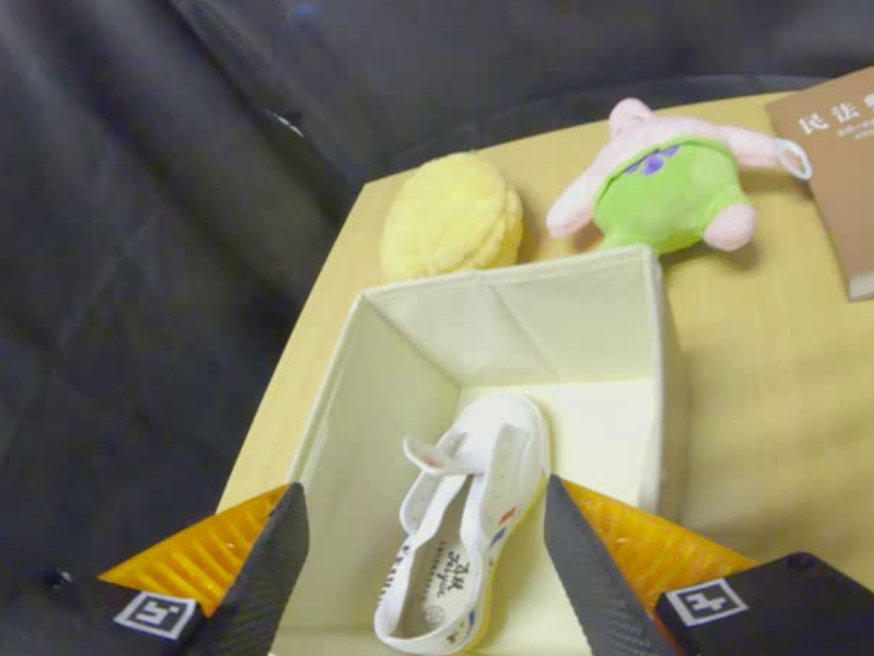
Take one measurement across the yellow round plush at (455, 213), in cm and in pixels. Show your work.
True size: about 15.5 cm
Edges: (381, 224), (524, 203)
Size in pixels = sqrt((524 - 381)^2 + (224 - 203)^2) = 145 px
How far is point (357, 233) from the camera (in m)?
0.709
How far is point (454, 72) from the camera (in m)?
0.682
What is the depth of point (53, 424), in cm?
50.2
